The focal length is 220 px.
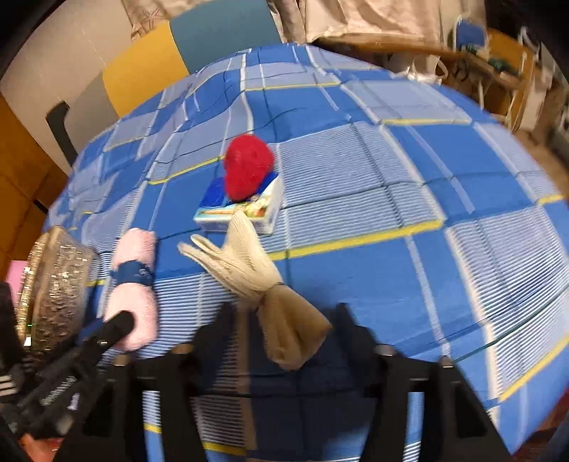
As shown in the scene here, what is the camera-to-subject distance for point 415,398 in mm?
91

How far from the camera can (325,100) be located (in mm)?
267

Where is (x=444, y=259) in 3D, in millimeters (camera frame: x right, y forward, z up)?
(121, 131, -8)

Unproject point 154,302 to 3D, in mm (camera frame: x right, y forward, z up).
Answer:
(-115, 168, -49)

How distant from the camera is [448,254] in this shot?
0.132 meters

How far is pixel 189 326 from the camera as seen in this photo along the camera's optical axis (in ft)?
0.519

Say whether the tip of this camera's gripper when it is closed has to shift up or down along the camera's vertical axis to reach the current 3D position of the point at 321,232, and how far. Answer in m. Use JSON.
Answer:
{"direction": "up", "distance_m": 0.049}

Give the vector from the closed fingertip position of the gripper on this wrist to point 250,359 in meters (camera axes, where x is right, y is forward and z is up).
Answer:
(-0.023, 0.004, -0.039)

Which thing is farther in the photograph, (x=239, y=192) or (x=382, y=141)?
(x=382, y=141)

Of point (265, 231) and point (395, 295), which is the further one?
point (265, 231)

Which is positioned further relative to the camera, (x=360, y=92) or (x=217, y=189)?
(x=360, y=92)

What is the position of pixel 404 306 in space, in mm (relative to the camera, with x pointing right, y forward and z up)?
(81, 126, -39)

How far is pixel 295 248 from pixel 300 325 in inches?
2.77

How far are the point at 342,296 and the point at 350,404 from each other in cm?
7.3

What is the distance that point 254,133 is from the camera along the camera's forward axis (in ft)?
0.883

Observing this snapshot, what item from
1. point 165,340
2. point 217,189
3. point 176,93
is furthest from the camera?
point 176,93

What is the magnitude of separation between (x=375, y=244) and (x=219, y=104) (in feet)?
1.274

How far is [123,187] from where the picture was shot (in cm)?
31.4

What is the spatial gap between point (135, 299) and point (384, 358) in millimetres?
190

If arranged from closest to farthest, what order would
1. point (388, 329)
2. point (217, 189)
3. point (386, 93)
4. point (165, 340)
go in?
point (388, 329), point (165, 340), point (217, 189), point (386, 93)

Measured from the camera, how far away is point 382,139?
203 millimetres

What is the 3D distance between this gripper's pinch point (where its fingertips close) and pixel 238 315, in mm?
44

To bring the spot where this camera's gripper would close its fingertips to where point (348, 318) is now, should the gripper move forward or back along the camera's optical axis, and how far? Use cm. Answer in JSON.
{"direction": "back", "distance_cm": 3.0}

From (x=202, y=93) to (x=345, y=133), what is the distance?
14.57 inches

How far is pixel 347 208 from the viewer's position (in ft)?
0.571

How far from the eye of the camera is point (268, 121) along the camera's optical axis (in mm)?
267

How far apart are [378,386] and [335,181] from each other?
0.172m
